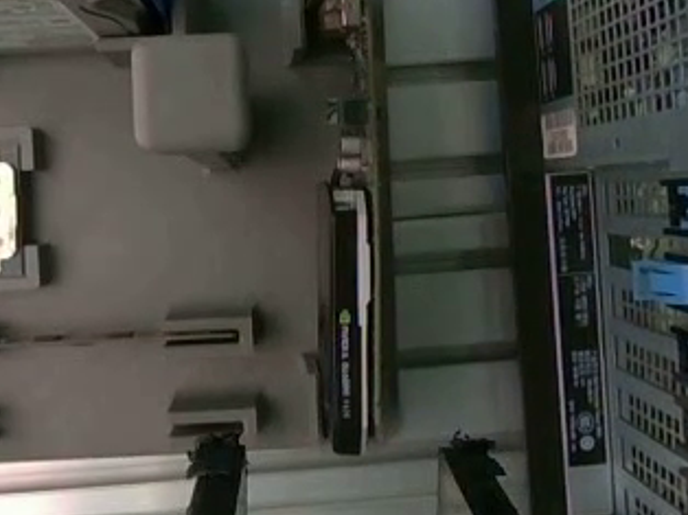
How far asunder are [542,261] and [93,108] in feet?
0.635

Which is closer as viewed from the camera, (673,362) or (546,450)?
(673,362)

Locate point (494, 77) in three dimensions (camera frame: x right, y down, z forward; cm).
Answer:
(6.3, -7.6, 36.4)

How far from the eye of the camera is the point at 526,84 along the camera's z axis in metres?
0.347

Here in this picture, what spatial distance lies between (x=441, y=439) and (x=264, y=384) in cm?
7.9

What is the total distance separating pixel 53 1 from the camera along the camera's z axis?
248mm

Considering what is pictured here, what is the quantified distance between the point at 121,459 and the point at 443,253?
16.2 cm

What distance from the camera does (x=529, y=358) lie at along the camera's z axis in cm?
36.0

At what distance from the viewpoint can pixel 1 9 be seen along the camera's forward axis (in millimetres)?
259

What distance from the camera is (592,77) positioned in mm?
293

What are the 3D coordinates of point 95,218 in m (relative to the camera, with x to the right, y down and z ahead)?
(-0.102, -0.016, 0.349)

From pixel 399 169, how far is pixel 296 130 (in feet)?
0.153

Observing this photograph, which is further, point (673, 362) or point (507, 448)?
point (507, 448)

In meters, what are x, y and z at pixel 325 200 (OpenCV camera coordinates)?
(-0.007, -0.020, 0.296)

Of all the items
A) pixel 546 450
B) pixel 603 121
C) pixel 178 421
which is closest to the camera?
pixel 603 121

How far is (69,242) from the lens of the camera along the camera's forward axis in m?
0.349

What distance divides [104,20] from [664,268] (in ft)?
0.627

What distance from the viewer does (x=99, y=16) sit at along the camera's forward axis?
27.3 cm

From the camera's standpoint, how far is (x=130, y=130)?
34.8 cm

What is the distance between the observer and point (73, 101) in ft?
1.133

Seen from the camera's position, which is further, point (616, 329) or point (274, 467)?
point (274, 467)

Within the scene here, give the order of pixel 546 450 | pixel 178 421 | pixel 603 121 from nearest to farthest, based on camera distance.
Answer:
pixel 603 121 → pixel 178 421 → pixel 546 450

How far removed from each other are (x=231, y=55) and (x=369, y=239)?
92 millimetres
